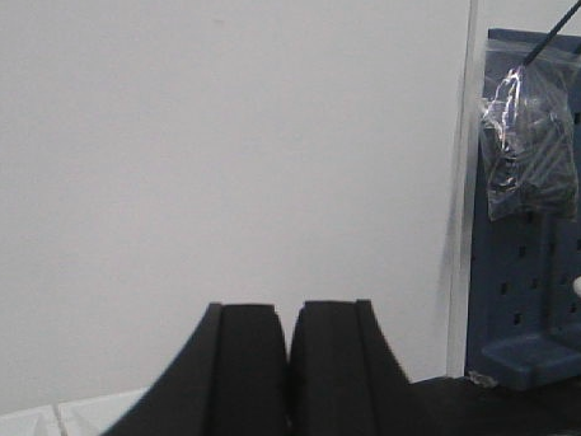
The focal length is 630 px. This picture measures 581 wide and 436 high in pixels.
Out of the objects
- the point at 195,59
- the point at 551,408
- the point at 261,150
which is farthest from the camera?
the point at 551,408

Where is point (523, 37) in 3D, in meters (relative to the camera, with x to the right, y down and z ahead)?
(0.343, -0.267, 0.916)

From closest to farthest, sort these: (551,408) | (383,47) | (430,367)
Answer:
1. (383,47)
2. (551,408)
3. (430,367)

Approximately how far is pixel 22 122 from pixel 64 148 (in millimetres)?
49

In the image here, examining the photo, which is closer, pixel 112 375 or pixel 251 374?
pixel 251 374

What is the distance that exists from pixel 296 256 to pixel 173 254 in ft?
0.56

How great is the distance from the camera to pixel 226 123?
75.6 cm

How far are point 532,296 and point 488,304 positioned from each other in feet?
0.31

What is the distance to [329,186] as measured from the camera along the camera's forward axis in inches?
33.22

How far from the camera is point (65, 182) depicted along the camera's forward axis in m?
0.68

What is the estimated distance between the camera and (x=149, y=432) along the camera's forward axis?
0.255 feet

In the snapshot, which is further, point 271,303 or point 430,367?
point 430,367

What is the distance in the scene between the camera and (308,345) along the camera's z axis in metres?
0.10

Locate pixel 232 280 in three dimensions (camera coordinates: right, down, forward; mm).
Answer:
(-75, 80, 799)

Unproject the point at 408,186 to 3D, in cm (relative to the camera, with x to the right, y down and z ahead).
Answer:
(17.2, -4.6, 90.9)

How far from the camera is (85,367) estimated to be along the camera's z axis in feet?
2.39

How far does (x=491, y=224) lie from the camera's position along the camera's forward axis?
95.9 centimetres

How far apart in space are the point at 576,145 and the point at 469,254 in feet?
0.86

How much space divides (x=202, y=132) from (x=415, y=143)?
0.33m

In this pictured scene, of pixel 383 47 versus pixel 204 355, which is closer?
pixel 204 355

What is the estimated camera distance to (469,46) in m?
0.91

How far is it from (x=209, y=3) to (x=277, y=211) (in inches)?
10.72

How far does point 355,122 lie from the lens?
2.771ft
